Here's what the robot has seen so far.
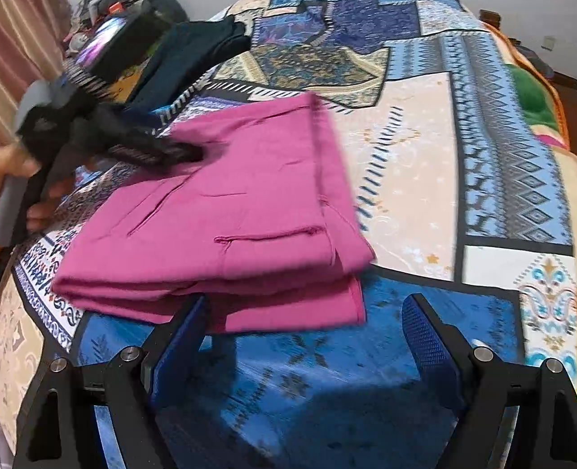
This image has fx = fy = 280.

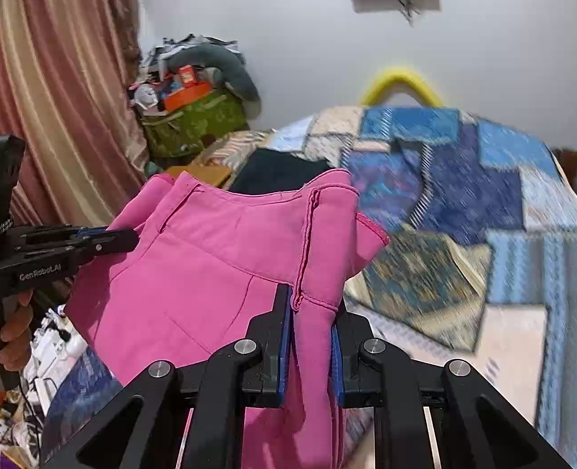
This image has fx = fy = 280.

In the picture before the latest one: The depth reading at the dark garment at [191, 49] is 42.1 cm.
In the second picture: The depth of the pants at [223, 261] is 16.5 cm.
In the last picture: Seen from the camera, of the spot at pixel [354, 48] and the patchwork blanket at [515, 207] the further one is the spot at pixel [354, 48].
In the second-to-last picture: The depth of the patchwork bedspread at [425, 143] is 20.3 cm.
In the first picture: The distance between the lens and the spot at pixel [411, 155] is 20.0 cm.
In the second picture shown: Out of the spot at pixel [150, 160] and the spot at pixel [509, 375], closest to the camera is the spot at pixel [509, 375].
